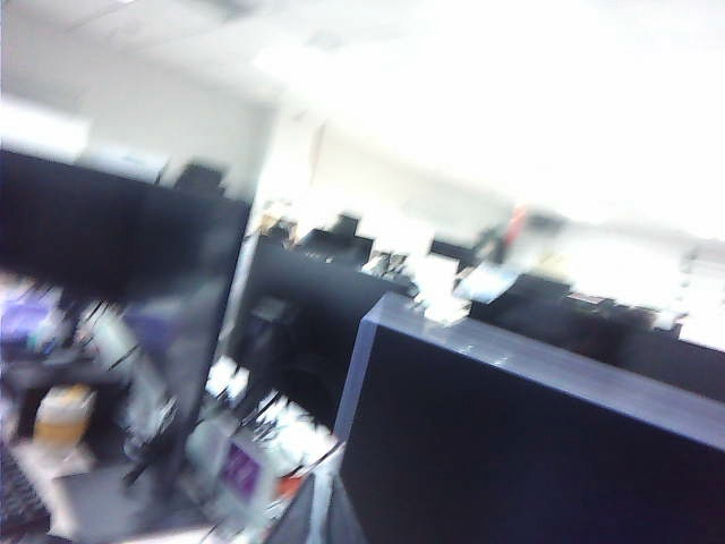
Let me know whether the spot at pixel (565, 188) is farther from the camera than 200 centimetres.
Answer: Yes.
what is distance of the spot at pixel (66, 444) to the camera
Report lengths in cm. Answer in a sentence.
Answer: The estimated depth of the spot at pixel (66, 444) from the camera is 99.2 centimetres.
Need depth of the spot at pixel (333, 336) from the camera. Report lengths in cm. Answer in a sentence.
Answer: The distance between the lens and the spot at pixel (333, 336) is 95.4 centimetres.
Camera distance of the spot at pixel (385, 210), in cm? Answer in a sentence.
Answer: In this image, the depth of the spot at pixel (385, 210) is roughly 549.8 centimetres.
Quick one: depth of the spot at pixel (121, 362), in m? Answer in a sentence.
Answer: Relative to the camera, the spot at pixel (121, 362) sits at a depth of 1.161 metres.
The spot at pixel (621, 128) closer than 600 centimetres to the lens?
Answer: Yes.
